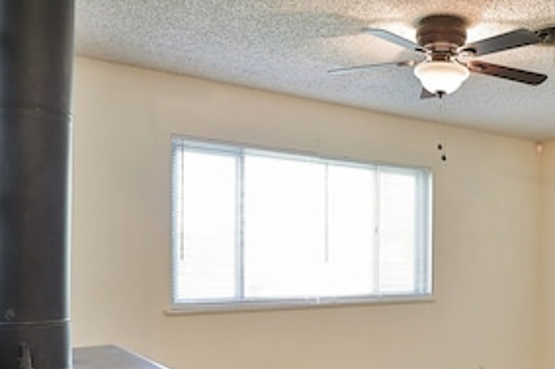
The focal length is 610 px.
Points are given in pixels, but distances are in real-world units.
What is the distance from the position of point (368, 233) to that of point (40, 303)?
3171mm

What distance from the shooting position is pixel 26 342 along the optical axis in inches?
69.9

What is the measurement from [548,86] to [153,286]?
9.11 feet

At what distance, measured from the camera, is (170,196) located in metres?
3.99

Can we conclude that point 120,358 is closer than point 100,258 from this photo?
Yes

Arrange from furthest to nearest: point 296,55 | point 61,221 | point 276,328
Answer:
point 276,328 > point 296,55 > point 61,221

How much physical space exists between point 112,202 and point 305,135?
136 cm

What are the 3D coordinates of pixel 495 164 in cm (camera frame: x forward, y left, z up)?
(527, -196, 18)

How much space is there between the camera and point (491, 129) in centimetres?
513

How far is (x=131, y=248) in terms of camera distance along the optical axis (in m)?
3.86

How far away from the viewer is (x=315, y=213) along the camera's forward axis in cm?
449

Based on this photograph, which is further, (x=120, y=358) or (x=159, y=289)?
(x=159, y=289)

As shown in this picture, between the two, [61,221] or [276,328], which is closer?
[61,221]

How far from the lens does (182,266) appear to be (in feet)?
13.2

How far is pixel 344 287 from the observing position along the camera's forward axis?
4.54 metres

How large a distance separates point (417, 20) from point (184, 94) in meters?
1.70

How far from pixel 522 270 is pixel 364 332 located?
1.85 metres

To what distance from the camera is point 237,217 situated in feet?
13.8

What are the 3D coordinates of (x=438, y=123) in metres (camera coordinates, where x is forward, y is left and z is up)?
(4.99, -1.35, 0.51)

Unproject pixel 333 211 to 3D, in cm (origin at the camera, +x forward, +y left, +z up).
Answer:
(456, -43, -21)

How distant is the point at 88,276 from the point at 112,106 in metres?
0.99

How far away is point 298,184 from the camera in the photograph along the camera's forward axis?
14.6 ft

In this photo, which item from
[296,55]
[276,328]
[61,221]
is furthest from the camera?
[276,328]
